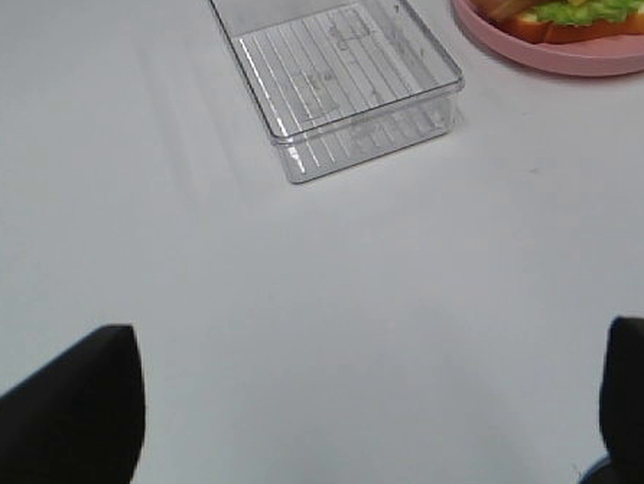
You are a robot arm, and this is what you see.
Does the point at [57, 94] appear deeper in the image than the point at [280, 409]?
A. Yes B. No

A.

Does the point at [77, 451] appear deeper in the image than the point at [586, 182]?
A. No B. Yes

A.

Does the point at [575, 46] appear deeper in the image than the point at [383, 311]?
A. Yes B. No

A.

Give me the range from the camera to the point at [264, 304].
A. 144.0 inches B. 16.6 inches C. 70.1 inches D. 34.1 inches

B.

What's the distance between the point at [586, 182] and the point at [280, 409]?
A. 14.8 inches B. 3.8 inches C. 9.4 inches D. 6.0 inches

C.

